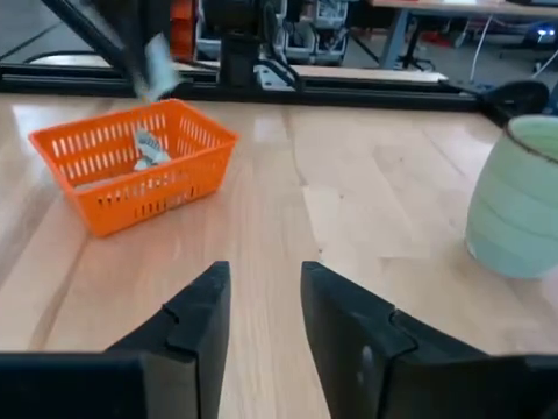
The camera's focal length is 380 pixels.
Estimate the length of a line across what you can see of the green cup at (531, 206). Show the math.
Physical span: about 12.0 cm
Opposite edges: (531, 115), (531, 277)
Span in the image = 277 - 115 = 162 px
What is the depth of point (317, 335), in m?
0.090
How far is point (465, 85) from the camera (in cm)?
57.6
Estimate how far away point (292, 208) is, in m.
0.350
